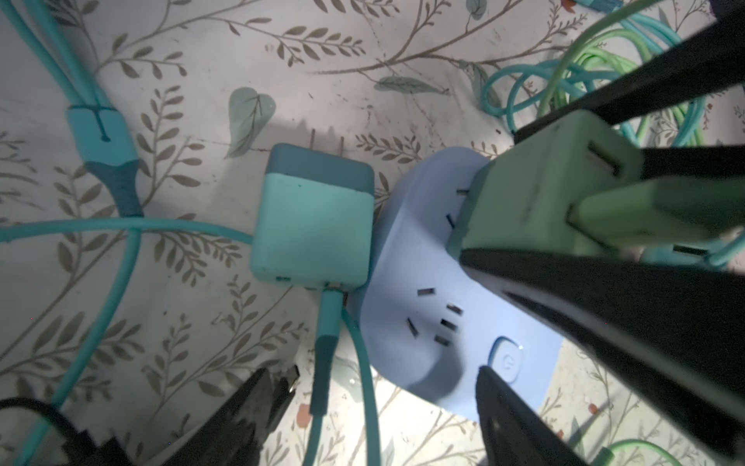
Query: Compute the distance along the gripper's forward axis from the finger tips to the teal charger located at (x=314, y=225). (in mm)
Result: around 22 millimeters
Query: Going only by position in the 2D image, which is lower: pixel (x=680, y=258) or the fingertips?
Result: the fingertips
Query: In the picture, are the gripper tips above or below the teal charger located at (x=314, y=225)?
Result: below
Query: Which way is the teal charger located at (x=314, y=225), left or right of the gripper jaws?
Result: left
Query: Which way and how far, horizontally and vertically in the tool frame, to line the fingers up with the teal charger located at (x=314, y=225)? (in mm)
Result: left by 19 millimeters; up by 48 millimeters
